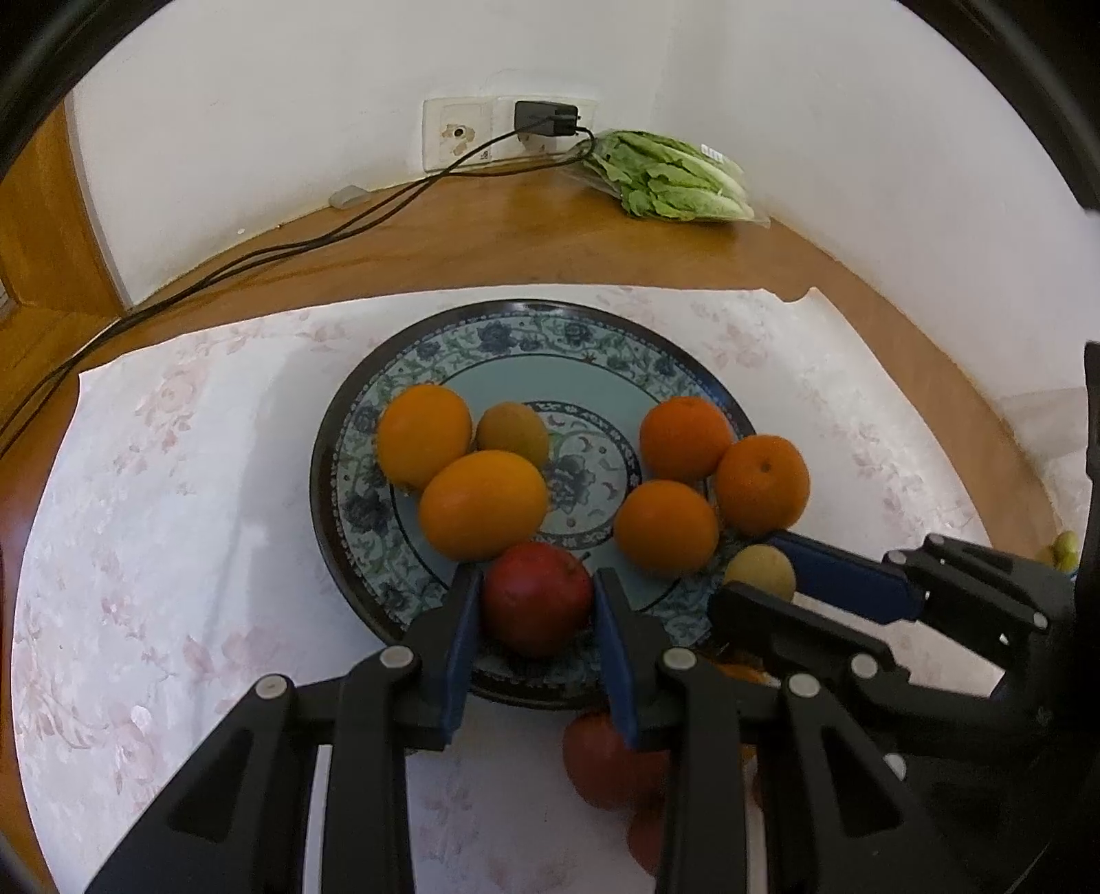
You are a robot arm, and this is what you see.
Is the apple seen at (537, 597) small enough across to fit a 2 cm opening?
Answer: no
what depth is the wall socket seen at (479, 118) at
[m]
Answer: 0.345
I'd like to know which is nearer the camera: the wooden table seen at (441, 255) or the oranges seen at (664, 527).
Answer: oranges
